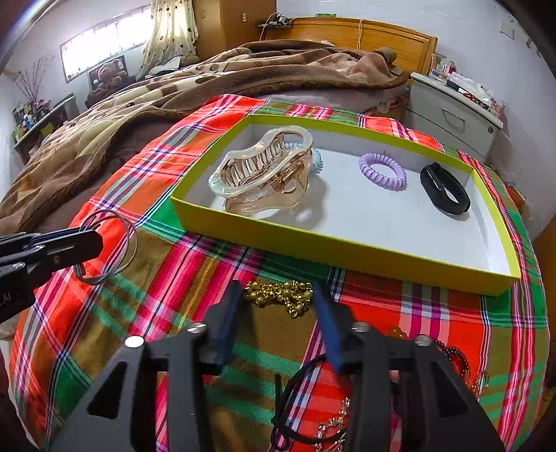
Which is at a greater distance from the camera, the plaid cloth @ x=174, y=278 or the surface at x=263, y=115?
It would be the surface at x=263, y=115.
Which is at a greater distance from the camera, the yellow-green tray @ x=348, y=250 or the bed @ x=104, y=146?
It would be the bed.
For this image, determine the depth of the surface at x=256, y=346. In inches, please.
The depth is 4.1 inches.
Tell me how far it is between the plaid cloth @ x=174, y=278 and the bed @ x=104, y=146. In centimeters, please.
My estimate is 40.4 centimeters.
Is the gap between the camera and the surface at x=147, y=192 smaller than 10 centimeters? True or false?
false
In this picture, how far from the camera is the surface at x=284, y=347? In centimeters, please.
It's roughly 10.4 centimeters from the lens.
